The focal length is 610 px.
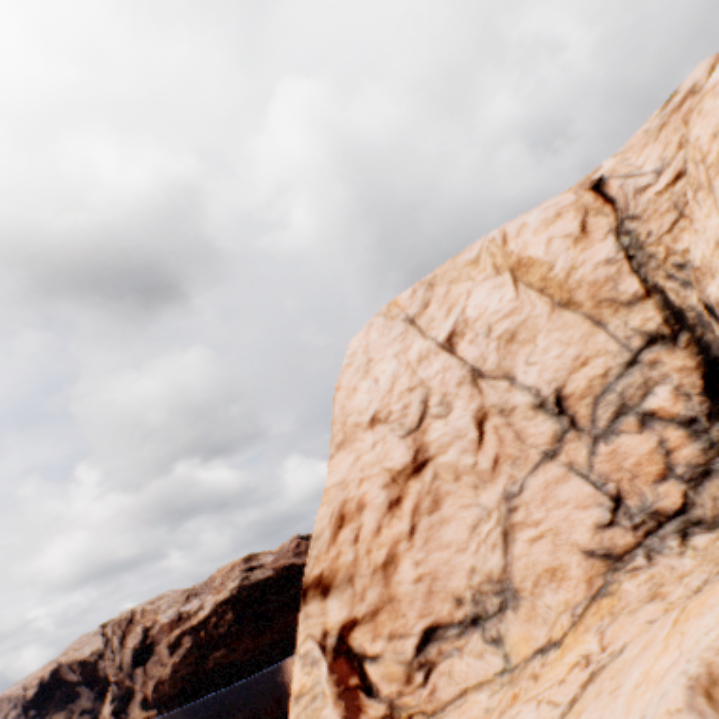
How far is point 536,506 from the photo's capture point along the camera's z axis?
31.5 meters

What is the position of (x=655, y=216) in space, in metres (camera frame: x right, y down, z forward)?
(14.75, -6.89, 30.28)

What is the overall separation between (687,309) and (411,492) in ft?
61.3

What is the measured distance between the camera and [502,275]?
39175mm

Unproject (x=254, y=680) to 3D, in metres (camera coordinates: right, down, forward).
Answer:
(-13.70, 42.41, 75.83)

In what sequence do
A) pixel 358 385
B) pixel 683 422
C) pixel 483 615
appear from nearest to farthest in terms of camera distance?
1. pixel 683 422
2. pixel 483 615
3. pixel 358 385

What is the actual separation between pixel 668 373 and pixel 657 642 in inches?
644

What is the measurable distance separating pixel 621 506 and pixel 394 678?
15.9 m

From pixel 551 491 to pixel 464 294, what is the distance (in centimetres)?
1585

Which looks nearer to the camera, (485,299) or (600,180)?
(600,180)

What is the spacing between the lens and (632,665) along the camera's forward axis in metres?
17.0

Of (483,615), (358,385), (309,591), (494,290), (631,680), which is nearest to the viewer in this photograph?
(631,680)

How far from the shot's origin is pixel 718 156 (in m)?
22.5

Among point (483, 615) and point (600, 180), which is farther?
point (600, 180)

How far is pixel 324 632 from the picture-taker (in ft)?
115

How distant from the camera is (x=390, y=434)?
4063 centimetres

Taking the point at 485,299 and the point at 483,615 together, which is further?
the point at 485,299

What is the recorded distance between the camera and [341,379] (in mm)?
45559

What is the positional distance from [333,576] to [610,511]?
17422 mm

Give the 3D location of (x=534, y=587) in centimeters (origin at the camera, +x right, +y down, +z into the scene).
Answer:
(911, 1185, 2957)

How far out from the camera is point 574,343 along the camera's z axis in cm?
3338

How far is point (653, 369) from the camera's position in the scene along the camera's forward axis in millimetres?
29719

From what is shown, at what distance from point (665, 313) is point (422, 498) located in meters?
17.2
